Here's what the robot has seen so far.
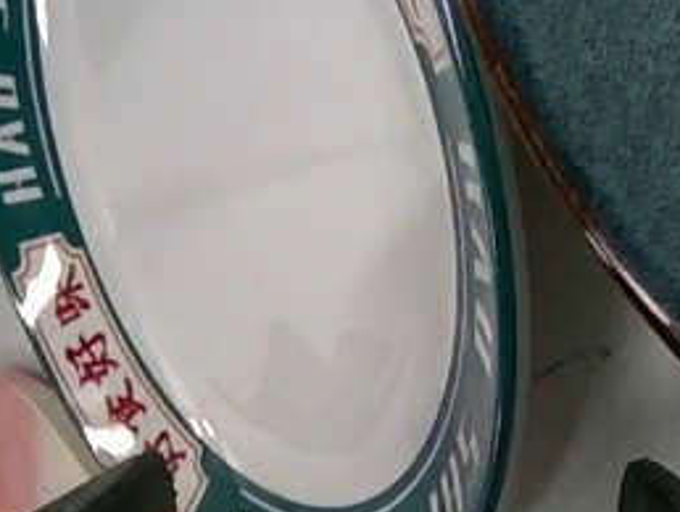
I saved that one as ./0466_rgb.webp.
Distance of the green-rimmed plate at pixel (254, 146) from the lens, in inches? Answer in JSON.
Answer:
{"result_in": 8.6}
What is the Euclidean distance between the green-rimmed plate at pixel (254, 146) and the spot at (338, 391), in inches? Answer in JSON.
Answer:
{"result_in": 2.1}
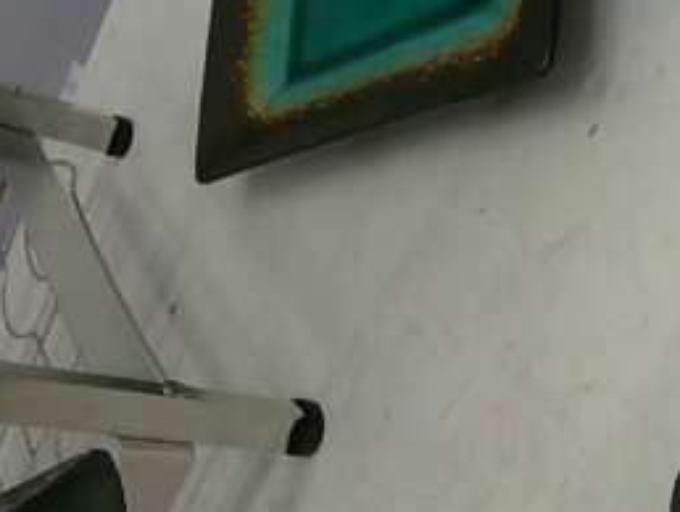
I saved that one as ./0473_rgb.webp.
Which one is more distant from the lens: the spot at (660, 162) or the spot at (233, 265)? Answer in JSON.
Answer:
{"result": "spot at (233, 265)"}
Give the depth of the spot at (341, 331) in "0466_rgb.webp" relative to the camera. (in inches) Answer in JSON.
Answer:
{"result_in": 8.3}
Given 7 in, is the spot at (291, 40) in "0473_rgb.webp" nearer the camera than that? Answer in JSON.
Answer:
{"result": false}
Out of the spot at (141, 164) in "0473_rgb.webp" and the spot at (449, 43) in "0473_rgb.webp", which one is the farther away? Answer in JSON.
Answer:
{"result": "spot at (141, 164) in \"0473_rgb.webp\""}
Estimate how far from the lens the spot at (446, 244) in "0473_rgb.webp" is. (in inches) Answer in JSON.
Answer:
{"result_in": 14.6}
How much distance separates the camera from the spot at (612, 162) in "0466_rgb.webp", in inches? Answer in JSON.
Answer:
{"result_in": 4.5}
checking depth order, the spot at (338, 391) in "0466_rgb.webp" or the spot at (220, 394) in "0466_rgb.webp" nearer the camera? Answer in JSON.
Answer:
{"result": "spot at (338, 391) in \"0466_rgb.webp\""}
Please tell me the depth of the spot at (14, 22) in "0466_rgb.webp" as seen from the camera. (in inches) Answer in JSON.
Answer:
{"result_in": 10.4}
